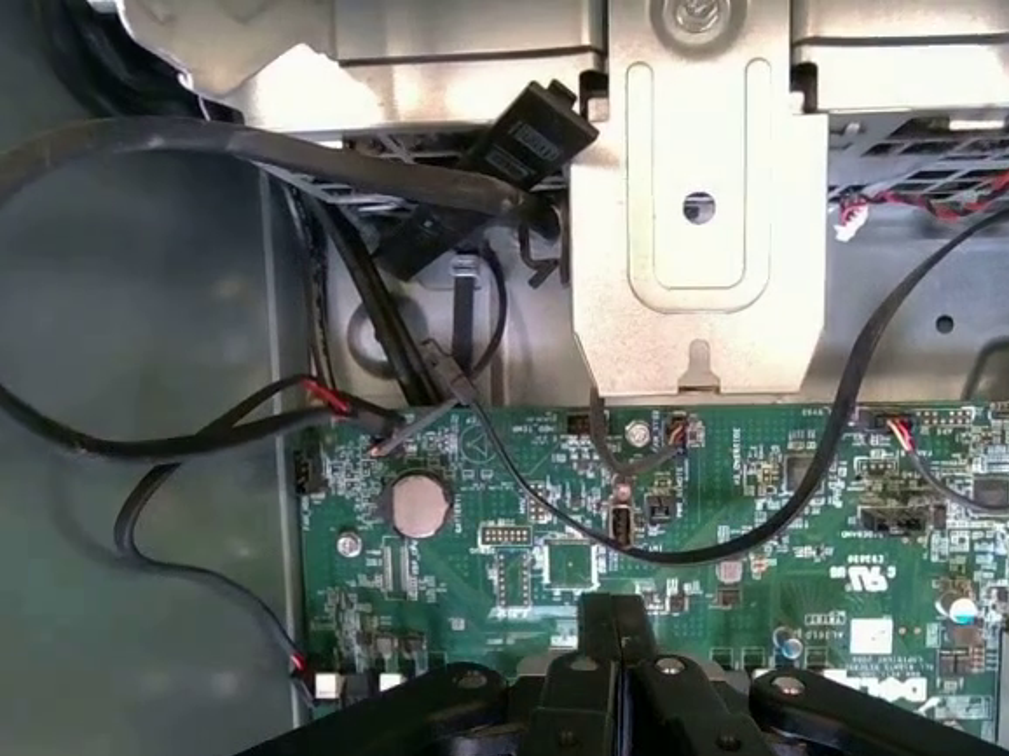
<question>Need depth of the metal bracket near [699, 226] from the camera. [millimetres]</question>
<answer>131 millimetres</answer>
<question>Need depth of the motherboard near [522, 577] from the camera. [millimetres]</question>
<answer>225 millimetres</answer>
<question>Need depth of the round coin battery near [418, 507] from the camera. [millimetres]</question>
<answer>219 millimetres</answer>
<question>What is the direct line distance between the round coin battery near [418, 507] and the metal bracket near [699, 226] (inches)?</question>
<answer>5 inches</answer>
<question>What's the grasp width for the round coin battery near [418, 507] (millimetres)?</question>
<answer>21 millimetres</answer>
